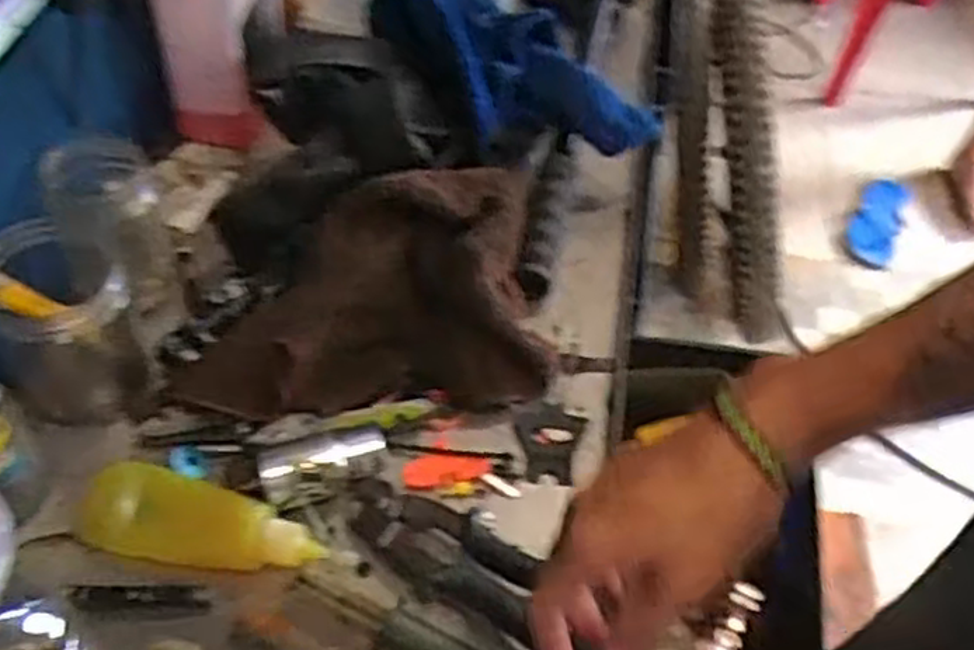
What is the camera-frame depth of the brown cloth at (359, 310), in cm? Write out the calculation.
Edges: (162, 393), (555, 375)
True size parallel to the image plane ≈ 27.9 cm
Size in pixels = √((555 - 162)² + (393 - 375)²) = 393 px
Focal length ≈ 940 px
Depth = focal length × true size / size in pixels = 940 × 27.9 / 393 = 66.7 cm
